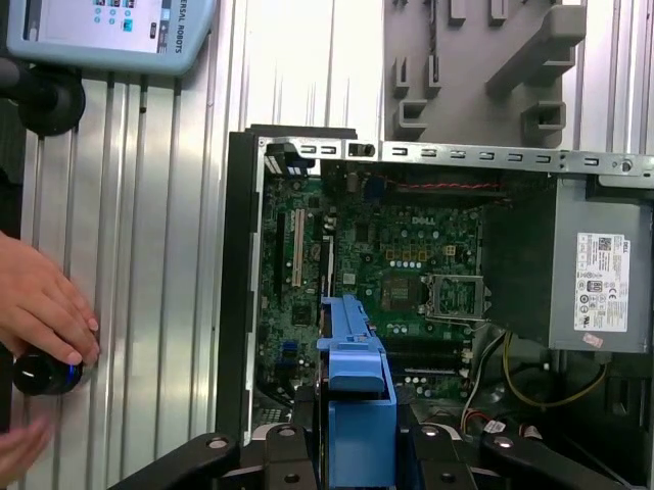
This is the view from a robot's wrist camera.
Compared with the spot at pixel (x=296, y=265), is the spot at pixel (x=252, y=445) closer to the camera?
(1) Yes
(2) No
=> (1)
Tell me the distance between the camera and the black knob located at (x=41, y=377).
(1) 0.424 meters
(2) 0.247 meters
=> (1)
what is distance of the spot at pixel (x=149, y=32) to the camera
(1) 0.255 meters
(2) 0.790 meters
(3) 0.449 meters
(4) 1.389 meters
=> (3)
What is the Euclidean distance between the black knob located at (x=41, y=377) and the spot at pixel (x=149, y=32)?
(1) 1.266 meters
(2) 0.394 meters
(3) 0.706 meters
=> (2)
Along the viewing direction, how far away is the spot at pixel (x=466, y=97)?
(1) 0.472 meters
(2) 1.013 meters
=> (1)
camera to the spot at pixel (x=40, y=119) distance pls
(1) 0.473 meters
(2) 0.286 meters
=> (1)
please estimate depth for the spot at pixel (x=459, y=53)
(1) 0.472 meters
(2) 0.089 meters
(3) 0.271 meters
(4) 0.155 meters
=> (1)
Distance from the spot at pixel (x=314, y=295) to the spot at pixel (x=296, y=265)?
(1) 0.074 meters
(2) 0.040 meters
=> (2)
